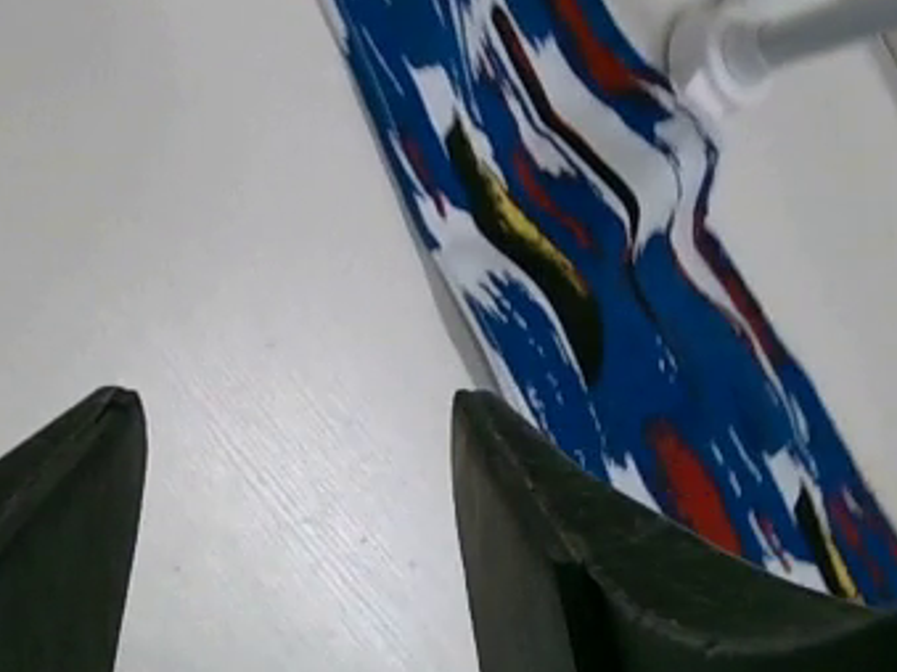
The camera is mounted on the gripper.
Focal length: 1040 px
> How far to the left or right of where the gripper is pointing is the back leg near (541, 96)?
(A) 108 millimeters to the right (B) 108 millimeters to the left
A
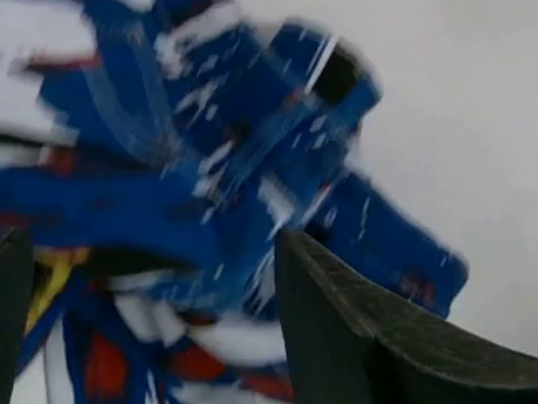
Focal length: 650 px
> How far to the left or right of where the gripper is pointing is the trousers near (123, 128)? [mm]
16 millimeters to the left
